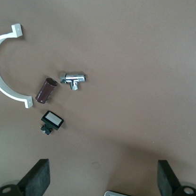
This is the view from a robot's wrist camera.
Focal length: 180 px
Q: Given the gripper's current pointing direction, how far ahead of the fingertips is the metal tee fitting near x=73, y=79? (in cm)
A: 27.1 centimeters
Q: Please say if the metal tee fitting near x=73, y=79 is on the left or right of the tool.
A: left
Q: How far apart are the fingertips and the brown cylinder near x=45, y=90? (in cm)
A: 32.7 centimeters
